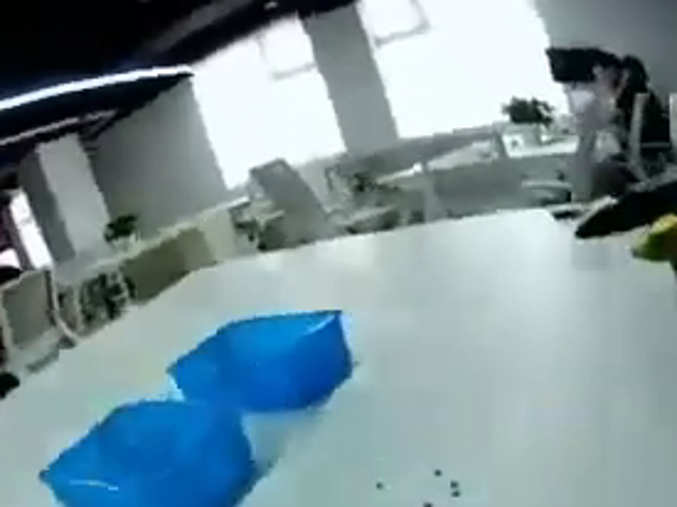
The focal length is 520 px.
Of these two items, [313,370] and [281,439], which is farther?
[313,370]

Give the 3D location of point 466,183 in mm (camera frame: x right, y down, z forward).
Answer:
(559, -336, 2267)

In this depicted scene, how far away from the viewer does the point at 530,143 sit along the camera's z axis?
9.960 ft

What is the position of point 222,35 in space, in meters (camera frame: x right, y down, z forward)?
(-1.089, -2.357, 5.012)

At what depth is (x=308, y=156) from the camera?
17.055 feet

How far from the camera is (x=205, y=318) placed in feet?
2.968

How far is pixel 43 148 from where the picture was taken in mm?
5090

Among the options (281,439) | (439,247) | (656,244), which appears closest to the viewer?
(656,244)

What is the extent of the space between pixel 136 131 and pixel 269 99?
5.226ft

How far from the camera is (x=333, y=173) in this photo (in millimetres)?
5134

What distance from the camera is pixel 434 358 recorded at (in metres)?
0.486

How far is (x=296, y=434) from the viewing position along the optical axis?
0.415m

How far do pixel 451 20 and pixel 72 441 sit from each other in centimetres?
489.8

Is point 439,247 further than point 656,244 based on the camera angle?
Yes

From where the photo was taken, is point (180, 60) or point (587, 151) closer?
point (587, 151)

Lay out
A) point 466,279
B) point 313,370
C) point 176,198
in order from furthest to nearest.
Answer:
point 176,198 > point 466,279 > point 313,370

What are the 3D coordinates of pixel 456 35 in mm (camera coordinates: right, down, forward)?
(1100, -2143, 4556)

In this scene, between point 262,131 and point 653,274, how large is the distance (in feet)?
16.403

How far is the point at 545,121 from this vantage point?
3224 millimetres

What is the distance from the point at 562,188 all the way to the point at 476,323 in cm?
185.8

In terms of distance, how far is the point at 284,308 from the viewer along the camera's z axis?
80.1cm

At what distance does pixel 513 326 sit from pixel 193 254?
4.091 metres

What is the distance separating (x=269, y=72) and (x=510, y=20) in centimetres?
235.4
